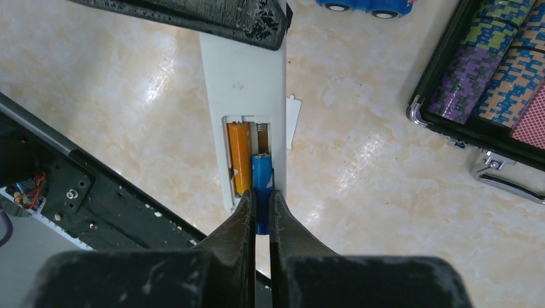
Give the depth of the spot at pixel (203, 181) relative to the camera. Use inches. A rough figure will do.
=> Looks like 14 in.
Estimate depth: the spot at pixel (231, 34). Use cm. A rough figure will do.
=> 10 cm, roughly.
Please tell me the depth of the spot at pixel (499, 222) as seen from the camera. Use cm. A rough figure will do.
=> Approximately 33 cm.
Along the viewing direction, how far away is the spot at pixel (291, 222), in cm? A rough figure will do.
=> It's 10 cm away.
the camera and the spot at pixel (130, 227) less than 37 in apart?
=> Yes
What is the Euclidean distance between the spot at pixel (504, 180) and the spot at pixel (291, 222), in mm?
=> Best guess: 339 mm.
